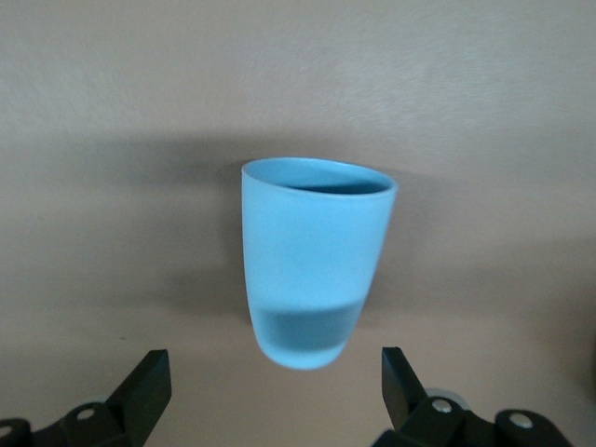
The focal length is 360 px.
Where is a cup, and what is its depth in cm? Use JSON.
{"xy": [315, 213], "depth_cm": 17.0}
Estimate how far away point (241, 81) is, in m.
0.213
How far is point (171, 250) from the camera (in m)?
0.245
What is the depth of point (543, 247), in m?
0.232
